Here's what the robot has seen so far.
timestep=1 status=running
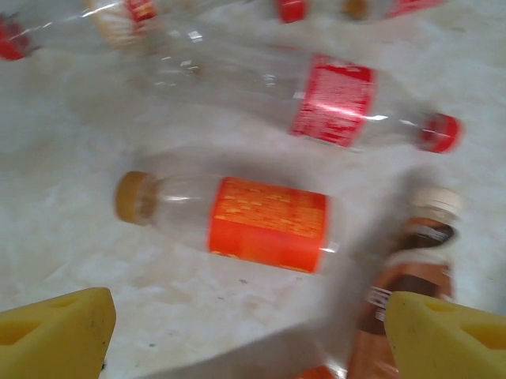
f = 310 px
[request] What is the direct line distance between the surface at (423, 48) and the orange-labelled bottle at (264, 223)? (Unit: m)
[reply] 0.218 m.
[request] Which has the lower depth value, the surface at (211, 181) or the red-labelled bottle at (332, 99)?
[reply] The red-labelled bottle at (332, 99).
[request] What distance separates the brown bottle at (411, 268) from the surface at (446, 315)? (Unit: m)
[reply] 0.159 m.
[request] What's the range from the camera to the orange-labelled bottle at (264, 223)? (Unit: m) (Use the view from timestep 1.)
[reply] 0.199 m.
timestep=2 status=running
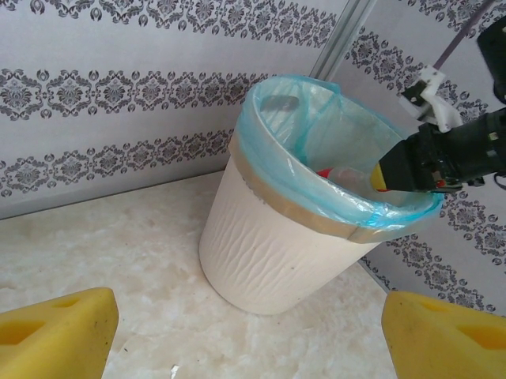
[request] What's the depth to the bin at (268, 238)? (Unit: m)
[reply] 0.373 m.
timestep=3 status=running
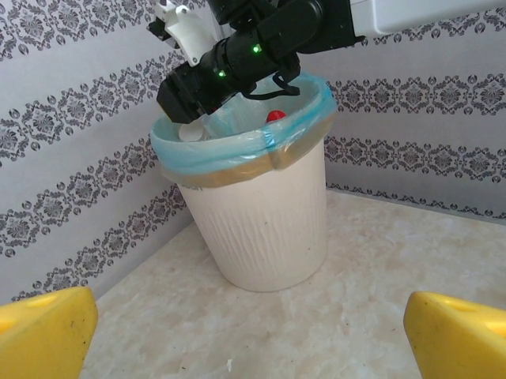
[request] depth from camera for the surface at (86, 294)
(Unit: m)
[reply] 0.090 m.
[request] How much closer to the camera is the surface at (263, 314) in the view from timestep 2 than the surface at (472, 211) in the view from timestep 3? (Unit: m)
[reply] 0.123 m.
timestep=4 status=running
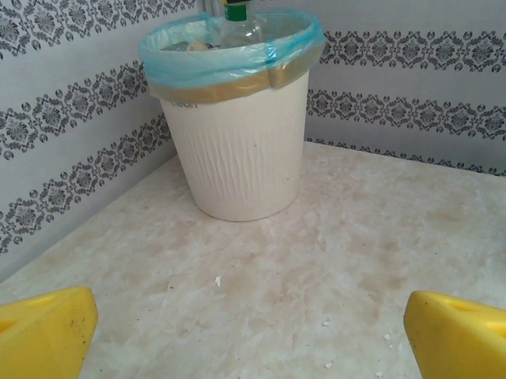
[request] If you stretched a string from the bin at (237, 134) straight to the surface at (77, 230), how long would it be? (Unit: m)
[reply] 0.379 m.
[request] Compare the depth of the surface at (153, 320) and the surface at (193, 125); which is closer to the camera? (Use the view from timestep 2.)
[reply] The surface at (153, 320).
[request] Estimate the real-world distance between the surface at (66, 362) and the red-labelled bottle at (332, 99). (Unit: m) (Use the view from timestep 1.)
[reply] 0.199 m.
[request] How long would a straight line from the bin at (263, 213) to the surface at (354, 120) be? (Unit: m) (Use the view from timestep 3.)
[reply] 0.382 m.
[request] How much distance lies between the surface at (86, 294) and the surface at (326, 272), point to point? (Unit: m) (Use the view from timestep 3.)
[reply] 0.502 m.
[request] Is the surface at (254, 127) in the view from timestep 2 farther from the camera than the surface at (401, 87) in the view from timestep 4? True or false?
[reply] False.
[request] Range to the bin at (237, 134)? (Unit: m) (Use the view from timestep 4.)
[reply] 0.445 m.
